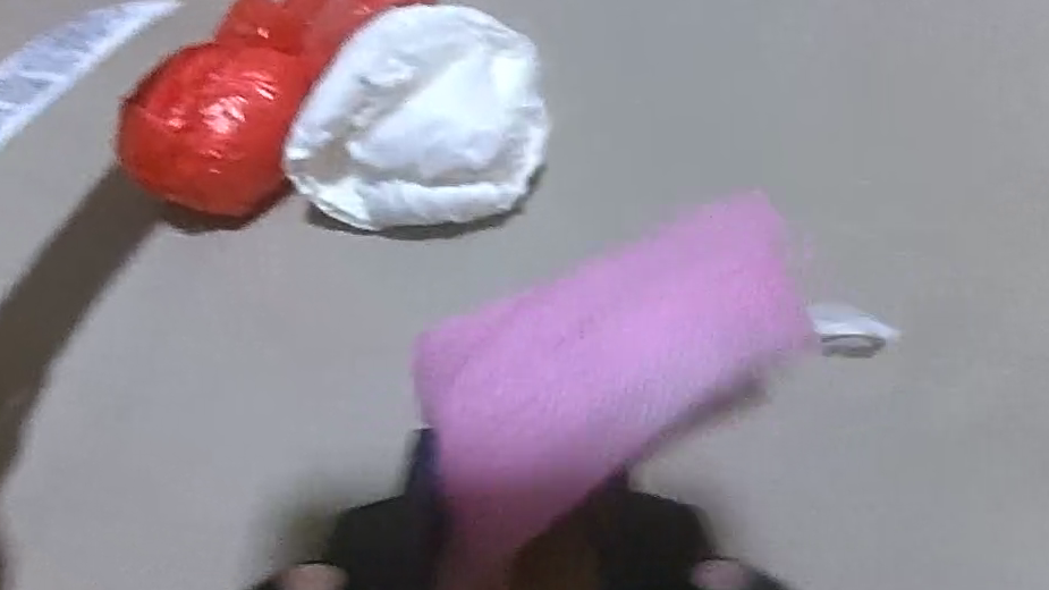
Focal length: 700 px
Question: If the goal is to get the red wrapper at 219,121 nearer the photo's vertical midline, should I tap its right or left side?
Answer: left

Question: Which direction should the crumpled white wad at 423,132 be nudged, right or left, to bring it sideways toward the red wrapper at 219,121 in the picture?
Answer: left

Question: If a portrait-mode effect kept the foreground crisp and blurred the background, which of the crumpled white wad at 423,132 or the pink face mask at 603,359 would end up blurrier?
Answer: the crumpled white wad

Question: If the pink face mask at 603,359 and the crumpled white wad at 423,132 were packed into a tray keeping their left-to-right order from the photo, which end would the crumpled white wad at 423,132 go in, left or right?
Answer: left

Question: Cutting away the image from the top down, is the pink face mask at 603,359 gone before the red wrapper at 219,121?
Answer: no

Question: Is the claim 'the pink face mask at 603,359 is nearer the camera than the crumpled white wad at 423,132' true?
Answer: yes

